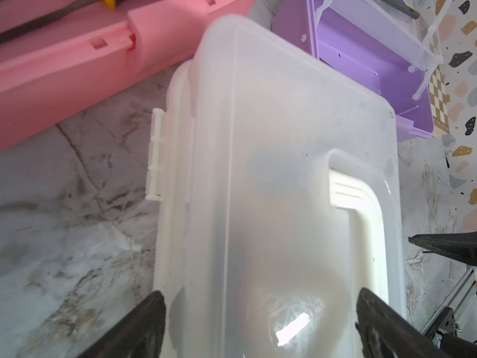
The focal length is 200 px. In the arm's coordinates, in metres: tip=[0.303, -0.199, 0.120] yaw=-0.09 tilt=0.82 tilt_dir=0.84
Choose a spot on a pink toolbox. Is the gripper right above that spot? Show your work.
Pink toolbox: at (48, 73)
Going straight down, the gripper lands at: (197, 262)
Gap right in the picture ≈ -0.092 m
Gap up in the picture ≈ 0.098 m
Picture right, in the arm's axes = (cos(yaw), sin(yaw)) = (cos(-0.09), sin(-0.09)) = (0.996, -0.090)
Picture up, in the arm's axes = (-sin(yaw), cos(yaw)) = (0.090, 0.996)
Move = gap right × picture right + gap up × picture up = -0.092 × (0.996, -0.090) + 0.098 × (0.090, 0.996) = (-0.083, 0.106) m
Target = tip + move = (0.303, -0.199) + (-0.083, 0.106) = (0.220, -0.093) m
Length of the move = √((-0.083)² + 0.106²) = 0.135 m
Lined up (within 0.02 m)? 0.135 ≥ 0.02, so no
